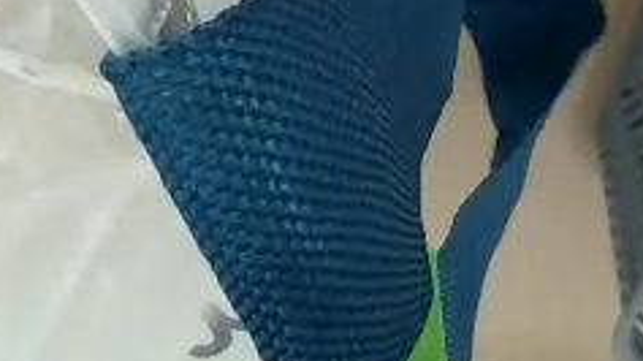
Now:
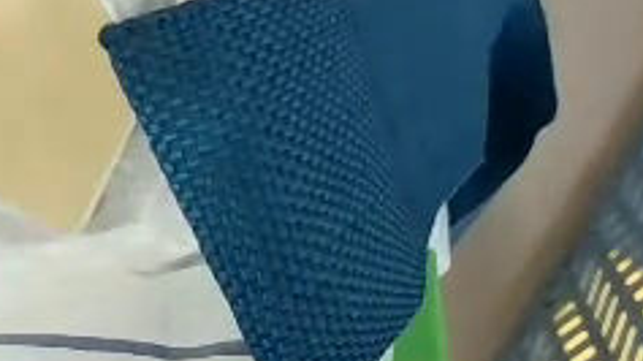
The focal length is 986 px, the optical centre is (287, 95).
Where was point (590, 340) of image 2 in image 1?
out of view
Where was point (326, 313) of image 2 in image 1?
on the gripper
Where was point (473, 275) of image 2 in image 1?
hidden
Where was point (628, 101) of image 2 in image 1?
out of view
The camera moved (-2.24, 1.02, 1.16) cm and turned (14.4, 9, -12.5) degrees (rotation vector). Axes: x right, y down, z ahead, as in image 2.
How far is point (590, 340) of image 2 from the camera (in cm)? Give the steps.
In image 1: out of view, so can't triangulate
Estimated depth ≈ 32.5 cm
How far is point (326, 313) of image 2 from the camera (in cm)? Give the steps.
In image 1: it moves with the camera, so can't triangulate
Estimated depth ≈ 9.5 cm
